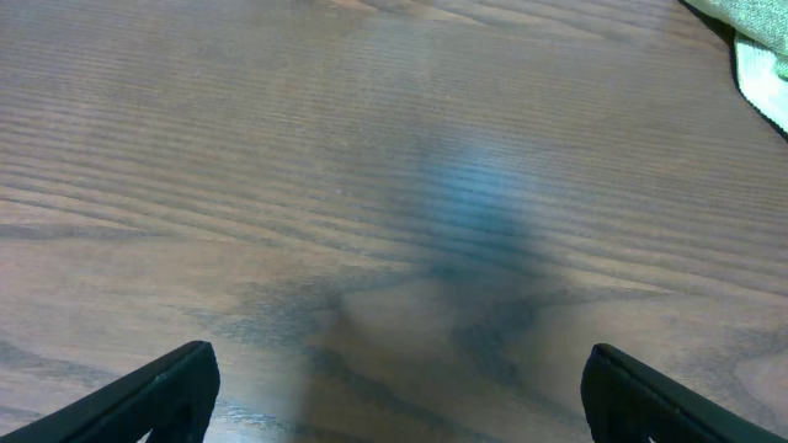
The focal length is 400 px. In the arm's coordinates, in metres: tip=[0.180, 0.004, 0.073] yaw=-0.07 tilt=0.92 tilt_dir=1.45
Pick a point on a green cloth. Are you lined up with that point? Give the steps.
Green cloth: at (765, 28)
Spot straight below the gripper: (381, 389)
Gap right in the image ≈ 0.246 m
Gap up in the image ≈ 0.220 m
Image right, in the arm's axes = (cos(yaw), sin(yaw)) = (cos(-0.07), sin(-0.07)) = (0.998, -0.070)
Image up, in the arm's axes = (-sin(yaw), cos(yaw)) = (0.070, 0.998)
Move = gap right · image right + gap up · image up = 0.246 · (0.998, -0.070) + 0.220 · (0.070, 0.998) = (0.261, 0.202) m
Target = tip + move = (0.180, 0.004) + (0.261, 0.202) = (0.441, 0.206) m
Length of the move = √(0.261² + 0.202²) = 0.330 m
Lined up (within 0.02 m)? 0.330 ≥ 0.02, so no
